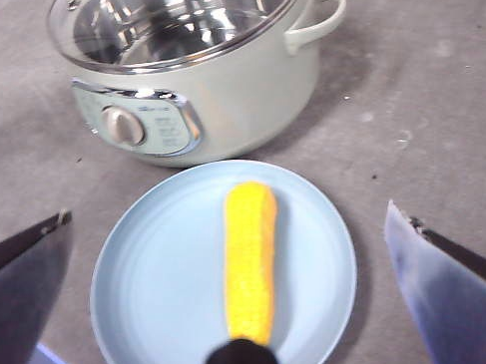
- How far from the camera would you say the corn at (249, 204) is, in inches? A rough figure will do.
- Estimated at 14 in.
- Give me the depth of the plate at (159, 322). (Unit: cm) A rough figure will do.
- I'd estimate 34 cm.
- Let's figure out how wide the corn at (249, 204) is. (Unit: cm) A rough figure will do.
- It's about 4 cm across.
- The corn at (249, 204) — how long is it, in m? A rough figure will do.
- Approximately 0.12 m.
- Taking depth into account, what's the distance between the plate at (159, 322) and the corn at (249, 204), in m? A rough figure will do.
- About 0.11 m apart.
